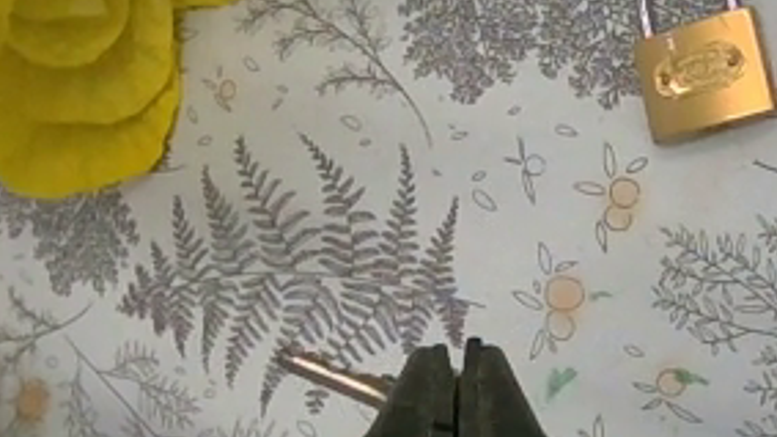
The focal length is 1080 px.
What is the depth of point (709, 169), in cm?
31.6
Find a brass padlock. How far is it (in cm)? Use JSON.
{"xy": [704, 70], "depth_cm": 30.6}
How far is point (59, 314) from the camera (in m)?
0.444
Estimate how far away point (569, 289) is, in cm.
33.6
